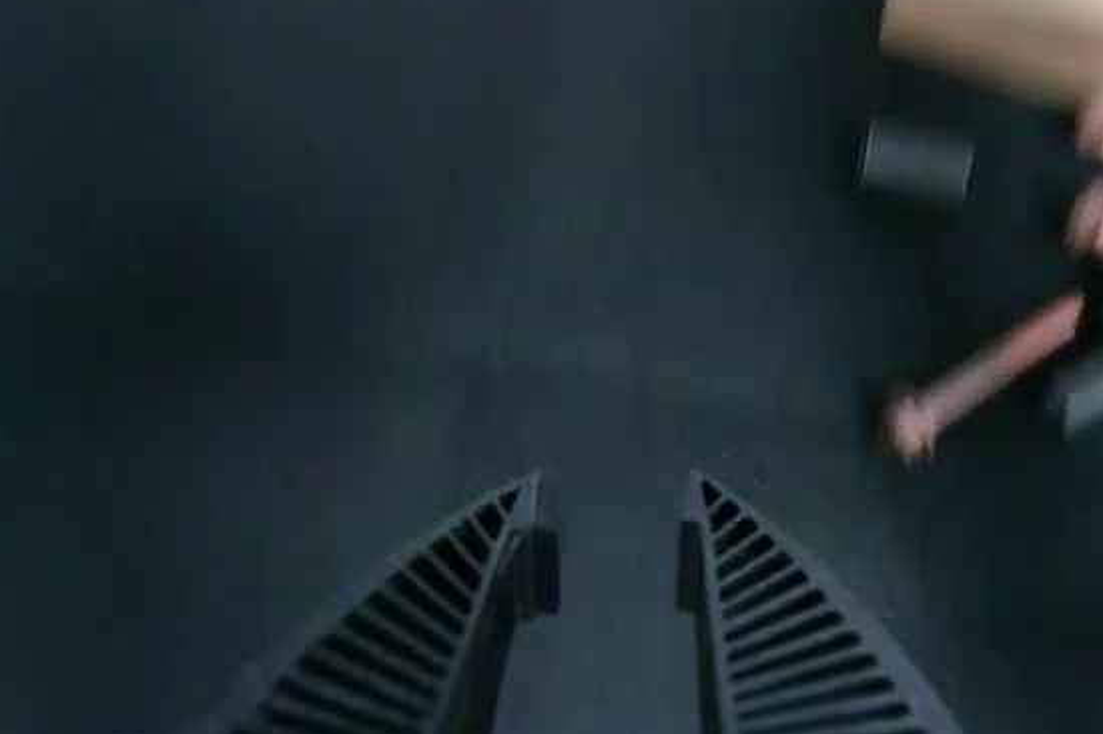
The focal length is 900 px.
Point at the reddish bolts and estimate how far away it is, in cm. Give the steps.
Pixel: (987, 370)
Opposite edges: (884, 440), (1078, 325)
Size in pixels = √((1078 - 884)² + (440 - 325)²) = 226 px
True size ≈ 7.3 cm
Depth = focal length · true size / size in pixels = 900 · 7.3 / 226 = 29.1 cm
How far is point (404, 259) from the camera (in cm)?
31.4
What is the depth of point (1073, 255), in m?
0.30
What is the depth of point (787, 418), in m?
0.29
